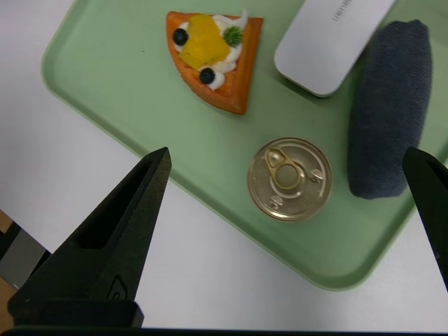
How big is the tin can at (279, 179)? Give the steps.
True span ≈ 6.5 cm
Endpoints: (247, 179), (332, 179)
Span in pixels = 332 − 247 = 85 px
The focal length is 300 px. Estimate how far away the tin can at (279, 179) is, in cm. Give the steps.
Distance = focal length × true span / span in pixels = 300 × 6.5 / 85 = 22.9 cm
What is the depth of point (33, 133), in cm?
32.4
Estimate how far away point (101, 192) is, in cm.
30.6
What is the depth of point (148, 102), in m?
0.298
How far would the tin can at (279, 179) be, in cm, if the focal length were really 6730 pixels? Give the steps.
Distance = focal length × true span / span in pixels = 6730 × 6.5 / 85 = 514.6 cm
